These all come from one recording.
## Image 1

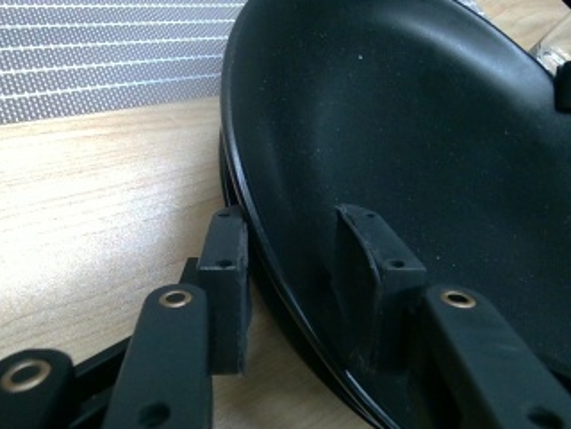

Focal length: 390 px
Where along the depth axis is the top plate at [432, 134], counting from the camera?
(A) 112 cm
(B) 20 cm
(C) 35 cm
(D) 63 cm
B
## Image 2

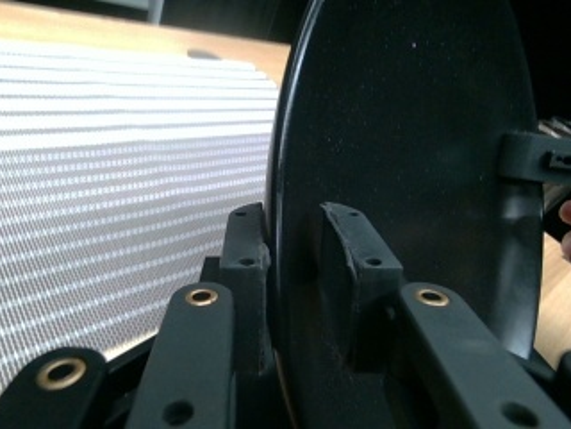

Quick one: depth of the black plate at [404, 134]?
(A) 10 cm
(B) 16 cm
B
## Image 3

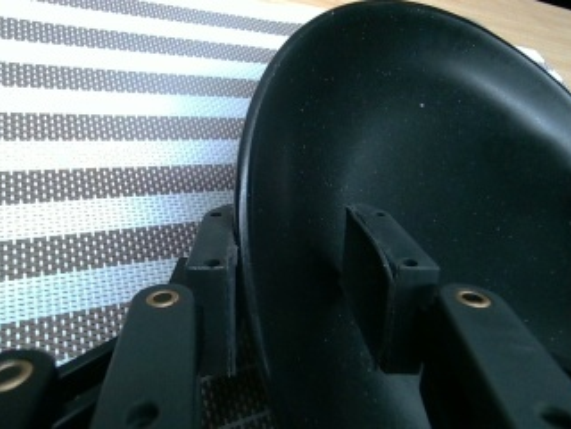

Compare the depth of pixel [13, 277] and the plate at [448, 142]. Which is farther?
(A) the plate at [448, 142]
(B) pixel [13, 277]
A
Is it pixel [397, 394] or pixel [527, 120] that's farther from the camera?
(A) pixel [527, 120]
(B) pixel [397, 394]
A
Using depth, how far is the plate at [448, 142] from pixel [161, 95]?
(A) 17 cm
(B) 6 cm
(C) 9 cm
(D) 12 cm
D
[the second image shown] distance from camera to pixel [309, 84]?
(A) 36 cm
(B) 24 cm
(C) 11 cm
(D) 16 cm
C
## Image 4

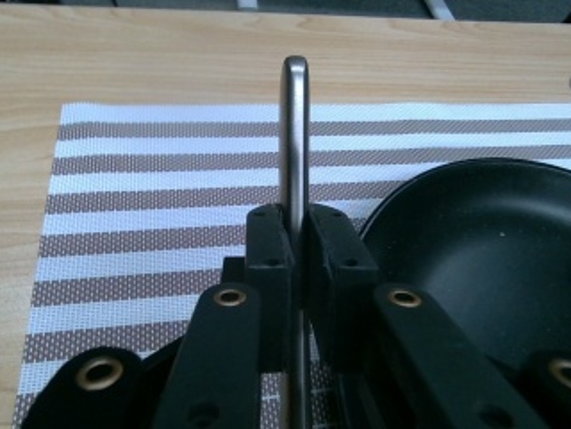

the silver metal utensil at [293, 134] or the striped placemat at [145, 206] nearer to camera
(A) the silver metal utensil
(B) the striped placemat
A
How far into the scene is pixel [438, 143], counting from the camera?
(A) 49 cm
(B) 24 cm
B
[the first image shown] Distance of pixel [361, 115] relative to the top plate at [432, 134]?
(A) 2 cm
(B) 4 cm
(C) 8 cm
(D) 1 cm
B
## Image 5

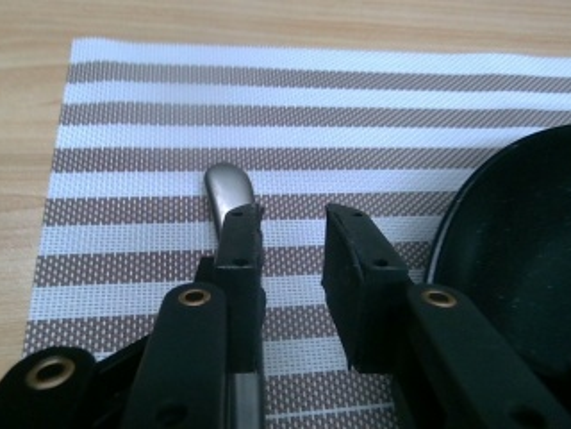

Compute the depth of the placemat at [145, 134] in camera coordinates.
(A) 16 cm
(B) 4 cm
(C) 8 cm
A
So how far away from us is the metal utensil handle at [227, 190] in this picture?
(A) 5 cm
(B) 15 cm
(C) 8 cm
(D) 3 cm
B
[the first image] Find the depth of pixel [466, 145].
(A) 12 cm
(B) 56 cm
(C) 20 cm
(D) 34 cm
C
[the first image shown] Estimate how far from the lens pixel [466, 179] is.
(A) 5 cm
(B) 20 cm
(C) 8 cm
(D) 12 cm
B
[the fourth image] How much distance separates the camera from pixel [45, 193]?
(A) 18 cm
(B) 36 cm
A
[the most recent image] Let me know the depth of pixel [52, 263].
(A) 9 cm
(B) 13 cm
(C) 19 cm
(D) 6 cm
B
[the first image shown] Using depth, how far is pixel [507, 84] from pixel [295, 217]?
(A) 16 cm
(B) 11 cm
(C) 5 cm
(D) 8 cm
A
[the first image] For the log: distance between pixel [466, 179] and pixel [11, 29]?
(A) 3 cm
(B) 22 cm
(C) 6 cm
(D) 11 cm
B
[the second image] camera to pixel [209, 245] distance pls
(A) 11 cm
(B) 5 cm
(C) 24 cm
C
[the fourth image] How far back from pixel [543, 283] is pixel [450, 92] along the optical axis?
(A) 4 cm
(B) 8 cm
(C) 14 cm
B
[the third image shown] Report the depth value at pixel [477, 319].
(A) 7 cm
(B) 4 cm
A
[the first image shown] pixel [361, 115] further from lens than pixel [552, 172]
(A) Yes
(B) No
B
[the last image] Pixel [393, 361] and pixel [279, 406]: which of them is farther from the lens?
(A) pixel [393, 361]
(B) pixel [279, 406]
B
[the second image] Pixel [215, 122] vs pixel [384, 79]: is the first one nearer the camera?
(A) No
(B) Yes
A
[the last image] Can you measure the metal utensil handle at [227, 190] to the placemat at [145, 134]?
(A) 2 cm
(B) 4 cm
B
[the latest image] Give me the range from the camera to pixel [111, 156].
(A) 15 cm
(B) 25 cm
A
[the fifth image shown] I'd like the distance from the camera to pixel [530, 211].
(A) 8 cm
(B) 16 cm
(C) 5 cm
B
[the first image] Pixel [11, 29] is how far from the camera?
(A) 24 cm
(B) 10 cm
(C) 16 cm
C
